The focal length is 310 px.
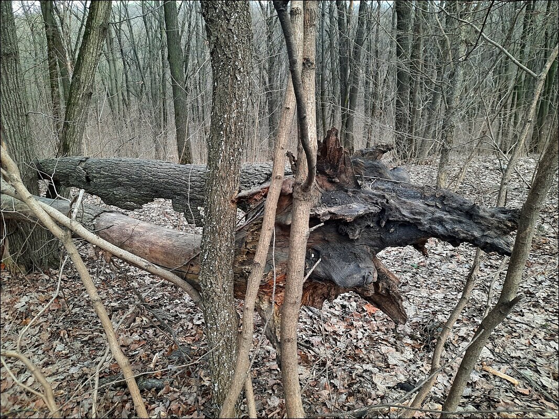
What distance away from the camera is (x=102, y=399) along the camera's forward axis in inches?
91.1

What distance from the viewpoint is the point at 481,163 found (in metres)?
9.38

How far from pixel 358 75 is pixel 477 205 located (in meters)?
11.6

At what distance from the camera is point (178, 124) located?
33.0ft

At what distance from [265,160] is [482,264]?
6.78 metres

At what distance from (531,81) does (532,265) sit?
1011cm

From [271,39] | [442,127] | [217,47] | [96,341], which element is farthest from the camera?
[271,39]

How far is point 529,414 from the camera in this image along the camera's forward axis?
8.28 ft

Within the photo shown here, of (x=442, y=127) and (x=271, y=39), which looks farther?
(x=271, y=39)

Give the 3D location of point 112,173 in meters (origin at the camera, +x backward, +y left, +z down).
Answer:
(-4.46, 2.36, -0.51)

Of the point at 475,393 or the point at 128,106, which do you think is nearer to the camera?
the point at 475,393

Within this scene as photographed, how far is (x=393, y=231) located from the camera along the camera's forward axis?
258cm

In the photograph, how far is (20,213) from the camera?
3420 mm

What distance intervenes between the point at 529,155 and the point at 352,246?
10509mm

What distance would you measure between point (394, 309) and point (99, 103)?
13.1 metres

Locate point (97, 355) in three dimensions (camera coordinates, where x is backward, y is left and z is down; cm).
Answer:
(-313, 181, 146)

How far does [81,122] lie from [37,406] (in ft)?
14.6

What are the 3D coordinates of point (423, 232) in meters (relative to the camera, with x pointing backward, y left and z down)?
(-2.52, -1.15, 0.18)

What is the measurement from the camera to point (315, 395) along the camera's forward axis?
2859mm

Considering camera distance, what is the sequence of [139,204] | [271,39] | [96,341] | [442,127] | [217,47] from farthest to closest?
1. [271,39]
2. [442,127]
3. [139,204]
4. [96,341]
5. [217,47]

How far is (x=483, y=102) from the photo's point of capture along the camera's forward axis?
11.0 feet

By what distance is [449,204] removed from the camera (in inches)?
100

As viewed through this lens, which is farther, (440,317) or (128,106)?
(128,106)
